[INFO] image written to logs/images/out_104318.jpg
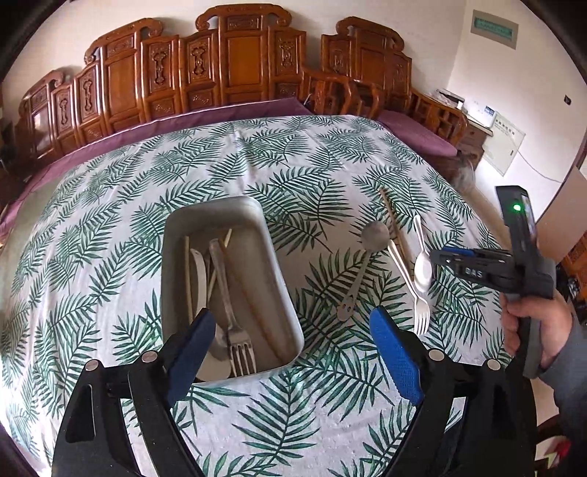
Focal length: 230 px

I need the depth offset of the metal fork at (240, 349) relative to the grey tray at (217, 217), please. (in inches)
-3.1 in
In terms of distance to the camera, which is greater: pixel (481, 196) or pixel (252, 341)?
pixel (481, 196)
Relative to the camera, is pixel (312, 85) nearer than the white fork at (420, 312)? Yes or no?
no
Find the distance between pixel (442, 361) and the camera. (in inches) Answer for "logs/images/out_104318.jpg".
2.7 in
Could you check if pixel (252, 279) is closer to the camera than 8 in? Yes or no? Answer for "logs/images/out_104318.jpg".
no
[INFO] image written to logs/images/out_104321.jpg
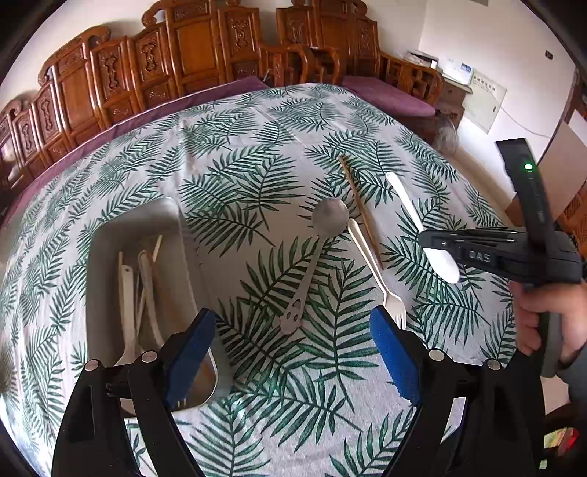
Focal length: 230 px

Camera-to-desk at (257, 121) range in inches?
16.5 in
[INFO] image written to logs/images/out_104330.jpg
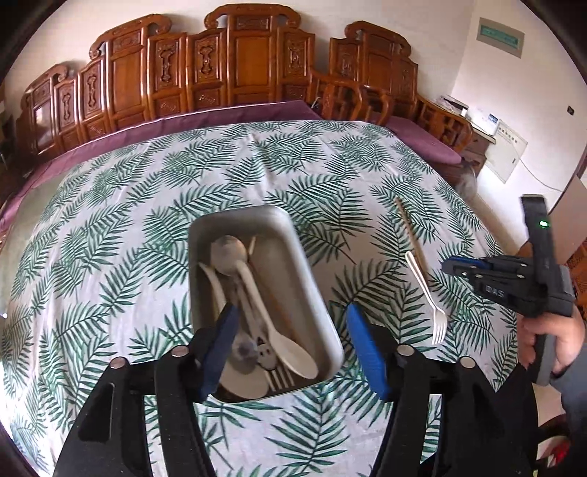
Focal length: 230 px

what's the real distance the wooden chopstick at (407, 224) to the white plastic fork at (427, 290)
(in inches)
5.6 in
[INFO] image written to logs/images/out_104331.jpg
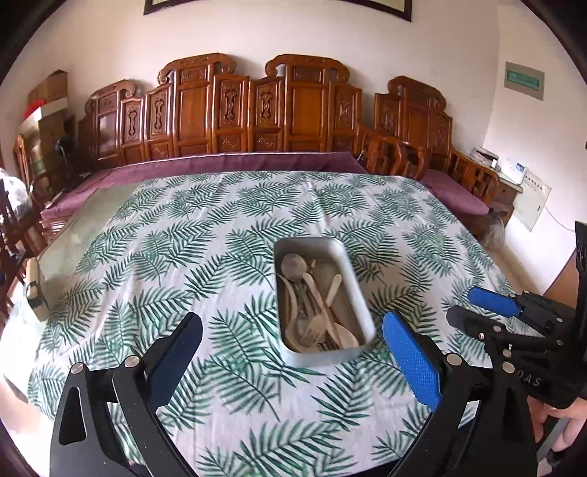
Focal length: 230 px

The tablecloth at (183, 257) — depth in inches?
16.3 in
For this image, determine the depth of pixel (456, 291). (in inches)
15.2 in
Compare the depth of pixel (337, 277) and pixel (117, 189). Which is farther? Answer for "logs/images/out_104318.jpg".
pixel (117, 189)
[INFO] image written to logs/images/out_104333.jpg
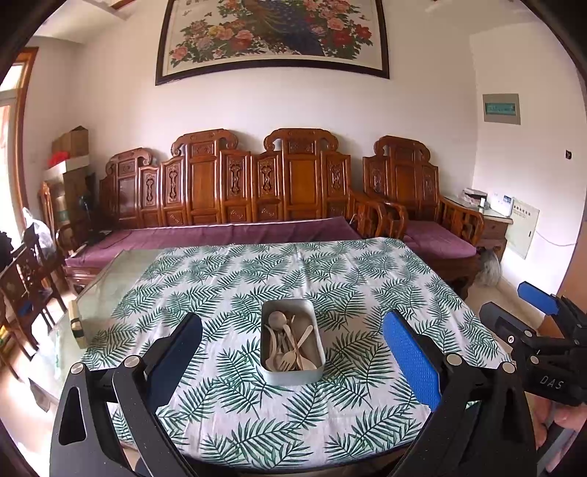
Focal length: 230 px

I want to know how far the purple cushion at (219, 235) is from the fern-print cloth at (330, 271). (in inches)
33.2 in
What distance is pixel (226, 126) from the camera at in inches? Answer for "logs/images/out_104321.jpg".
16.0 in
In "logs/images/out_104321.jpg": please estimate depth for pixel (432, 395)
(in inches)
2.1 in
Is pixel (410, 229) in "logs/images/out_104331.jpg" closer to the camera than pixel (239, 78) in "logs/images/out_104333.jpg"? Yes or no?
yes
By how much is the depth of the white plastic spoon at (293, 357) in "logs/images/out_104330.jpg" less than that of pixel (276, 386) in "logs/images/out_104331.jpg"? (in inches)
1.9 in
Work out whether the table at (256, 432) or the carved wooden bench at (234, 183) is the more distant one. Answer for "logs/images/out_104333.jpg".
the carved wooden bench
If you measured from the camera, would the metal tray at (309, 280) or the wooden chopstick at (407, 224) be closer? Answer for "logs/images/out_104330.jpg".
the metal tray
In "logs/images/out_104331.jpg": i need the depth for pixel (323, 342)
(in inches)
11.5 in
